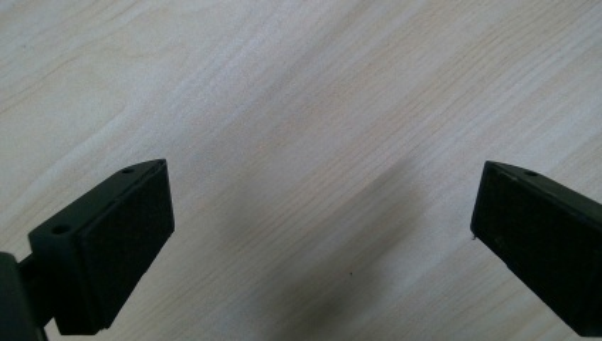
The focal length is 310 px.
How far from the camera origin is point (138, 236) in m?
0.074

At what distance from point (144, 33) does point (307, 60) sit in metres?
0.066

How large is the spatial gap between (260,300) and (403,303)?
0.056 m

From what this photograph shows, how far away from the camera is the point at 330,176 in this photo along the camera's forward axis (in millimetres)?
120

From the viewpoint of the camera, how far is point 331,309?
0.119m

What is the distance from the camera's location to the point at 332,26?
0.121 m

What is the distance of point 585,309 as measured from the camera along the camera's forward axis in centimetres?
6.2

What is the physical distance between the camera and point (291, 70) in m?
0.121

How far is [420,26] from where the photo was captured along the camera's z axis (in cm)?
12.1

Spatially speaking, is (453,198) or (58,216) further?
(453,198)

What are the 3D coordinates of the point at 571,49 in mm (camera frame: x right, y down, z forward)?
(106, -48, 120)

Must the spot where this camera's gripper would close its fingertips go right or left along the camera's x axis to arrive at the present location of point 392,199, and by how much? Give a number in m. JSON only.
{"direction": "right", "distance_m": 0.026}

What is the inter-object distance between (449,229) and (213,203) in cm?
9.2

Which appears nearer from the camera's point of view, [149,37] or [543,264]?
[543,264]

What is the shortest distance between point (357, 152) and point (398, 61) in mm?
39

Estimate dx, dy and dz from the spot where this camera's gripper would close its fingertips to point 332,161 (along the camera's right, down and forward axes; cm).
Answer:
(0.3, -0.6, 0.9)

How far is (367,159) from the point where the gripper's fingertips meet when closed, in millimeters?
19

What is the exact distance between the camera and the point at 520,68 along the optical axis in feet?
0.395

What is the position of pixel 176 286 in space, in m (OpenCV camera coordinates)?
(-0.049, 0.045, 0.120)

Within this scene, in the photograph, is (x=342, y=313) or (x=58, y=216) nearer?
(x=58, y=216)

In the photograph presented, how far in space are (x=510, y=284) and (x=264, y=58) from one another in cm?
13.0

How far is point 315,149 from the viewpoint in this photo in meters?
0.121

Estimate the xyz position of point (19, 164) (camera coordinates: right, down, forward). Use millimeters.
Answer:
(-112, -3, 121)

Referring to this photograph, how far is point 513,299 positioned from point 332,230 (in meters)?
0.075

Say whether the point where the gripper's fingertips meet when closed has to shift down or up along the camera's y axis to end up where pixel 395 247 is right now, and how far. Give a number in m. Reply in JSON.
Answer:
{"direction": "down", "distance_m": 0.028}
